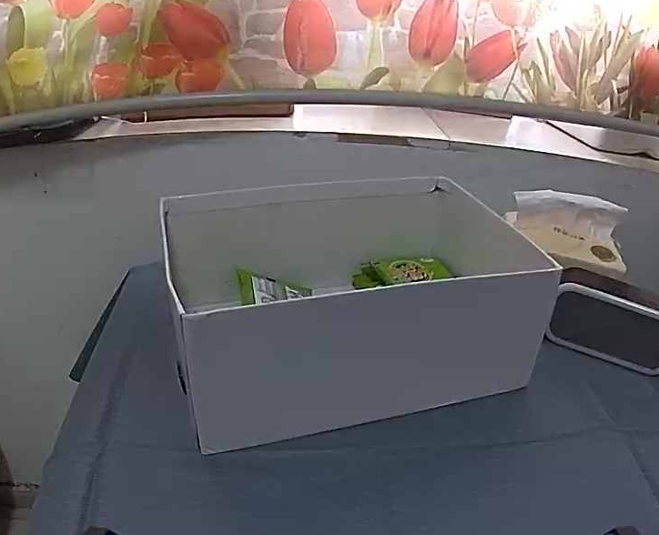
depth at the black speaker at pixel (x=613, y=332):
19.3 inches.
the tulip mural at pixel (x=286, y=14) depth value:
23.3 inches.
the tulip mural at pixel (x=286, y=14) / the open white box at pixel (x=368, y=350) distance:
16.3 inches.
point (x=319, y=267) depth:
22.6 inches.
